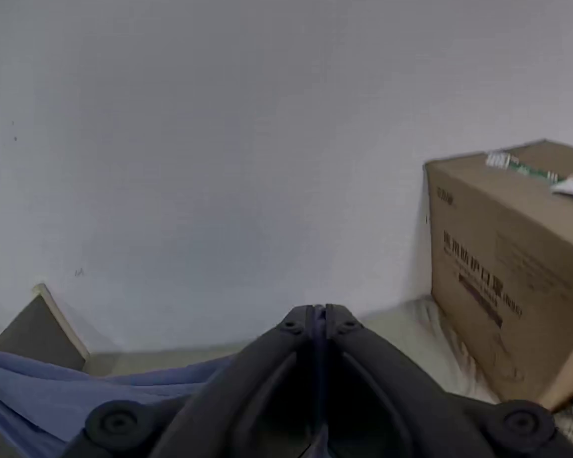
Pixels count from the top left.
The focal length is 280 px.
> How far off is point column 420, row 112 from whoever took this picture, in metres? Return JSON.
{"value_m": 0.68}
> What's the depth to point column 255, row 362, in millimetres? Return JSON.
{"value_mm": 77}
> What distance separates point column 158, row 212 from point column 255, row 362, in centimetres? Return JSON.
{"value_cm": 81}
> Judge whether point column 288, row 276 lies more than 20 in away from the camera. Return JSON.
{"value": true}
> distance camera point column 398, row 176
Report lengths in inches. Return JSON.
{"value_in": 30}
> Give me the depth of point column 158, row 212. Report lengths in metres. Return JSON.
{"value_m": 0.79}
